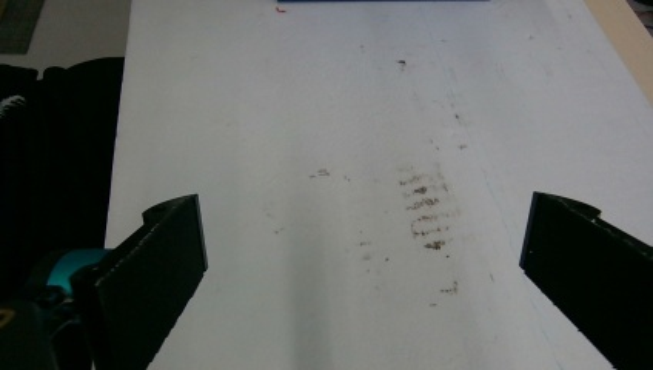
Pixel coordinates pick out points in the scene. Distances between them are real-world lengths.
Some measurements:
* **the spot at (171, 293) to the spot at (96, 110) dist:** 38.5 centimeters.
* **the bare tabletop at (308, 116) depth (from camera):** 29.0 centimeters.
* **the spot at (384, 233) depth value:** 25.4 centimeters.
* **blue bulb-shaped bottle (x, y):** Can't see any blue bulb-shaped bottle.
